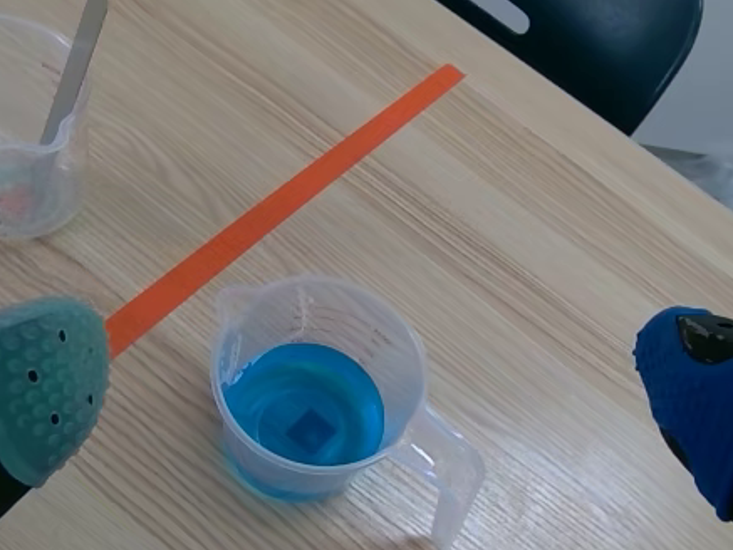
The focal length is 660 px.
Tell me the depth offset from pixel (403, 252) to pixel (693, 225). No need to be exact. 85 mm
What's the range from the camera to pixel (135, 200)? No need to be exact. 416 mm
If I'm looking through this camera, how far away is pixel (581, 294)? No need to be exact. 456 mm
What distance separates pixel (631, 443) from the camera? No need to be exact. 400 mm
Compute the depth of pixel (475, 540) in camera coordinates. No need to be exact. 345 mm
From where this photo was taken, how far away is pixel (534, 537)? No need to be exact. 353 mm
